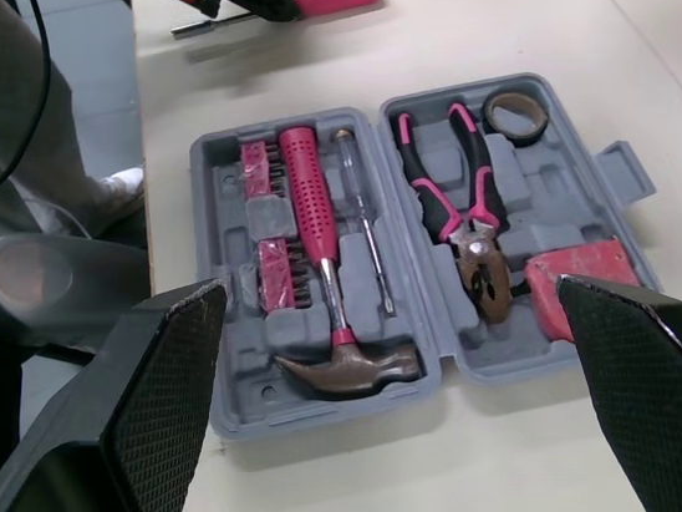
Prompt: farther from camera: the point at x=569, y=204 or the point at x=270, y=431?
Response: The point at x=569, y=204

Prompt: Which is more close to camera, the point at x=661, y=165 or the point at x=601, y=283?
Response: The point at x=601, y=283

Prompt: Estimate the distance from the camera to the point at x=295, y=96. Roughly is fine.
Response: About 366 mm

Prompt: From where the camera stands, is the point at x=265, y=172 or the point at x=428, y=442 closer?
Response: The point at x=428, y=442

